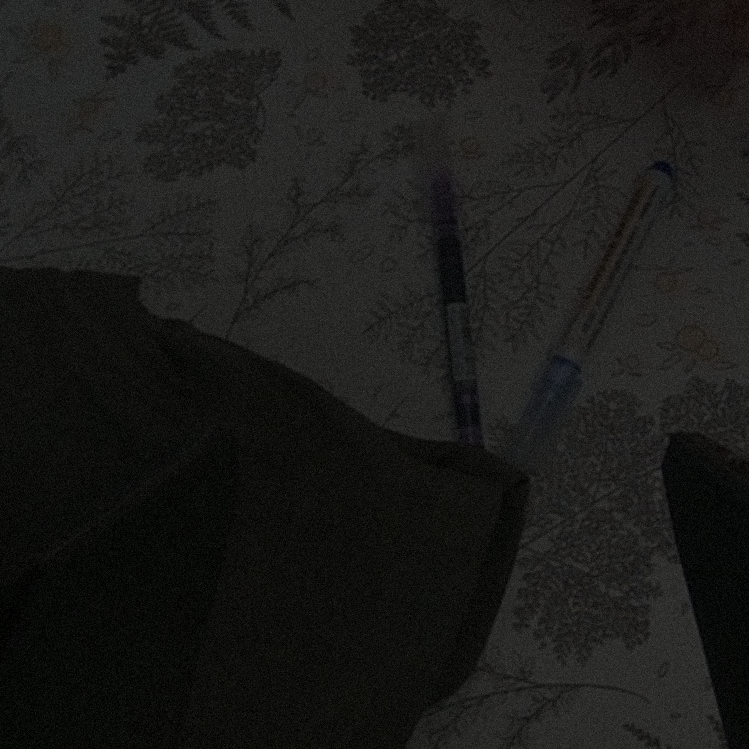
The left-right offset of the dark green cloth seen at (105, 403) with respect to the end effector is 4 inches left.
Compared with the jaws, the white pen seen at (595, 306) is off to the right.
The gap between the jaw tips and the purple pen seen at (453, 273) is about 7 inches.
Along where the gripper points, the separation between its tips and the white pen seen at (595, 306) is 5 inches.
